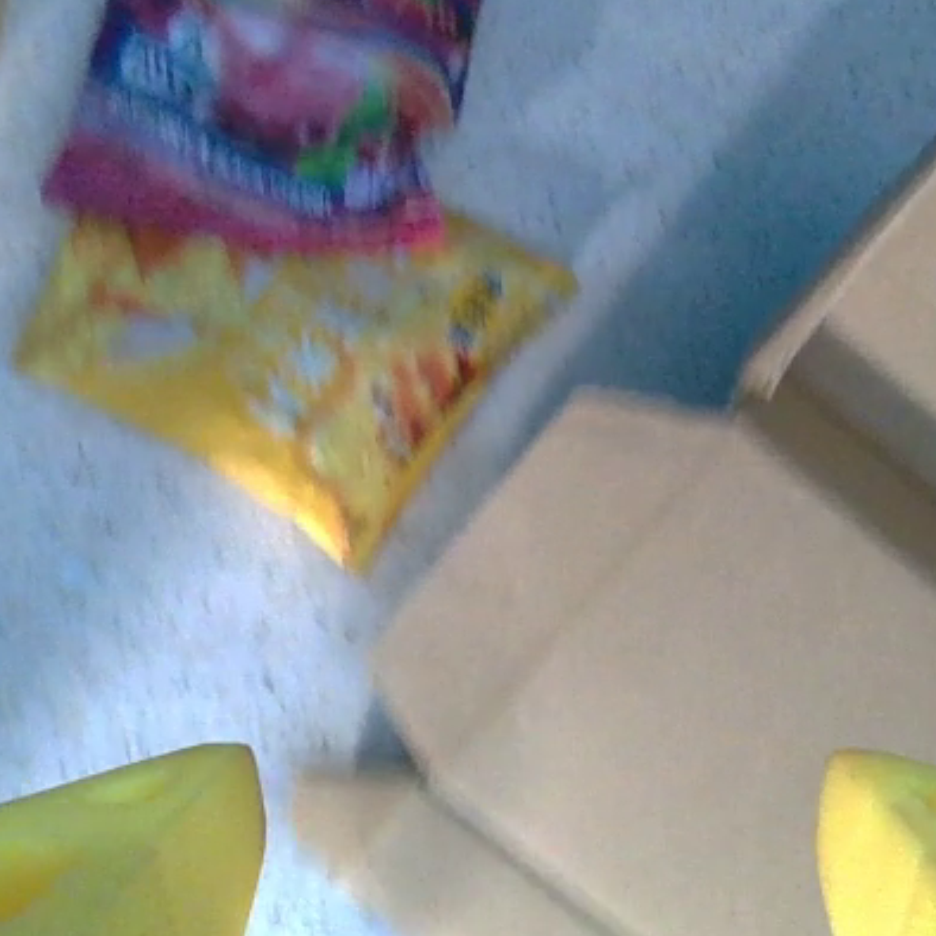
jaw alignment to the berry candy packet at (x=283, y=46): 82 mm to the left; 57 mm up
left or right from the fingertips to the yellow snack packet at (x=321, y=376): left
end effector advance needed to reach the yellow snack packet at (x=321, y=376): 210 mm
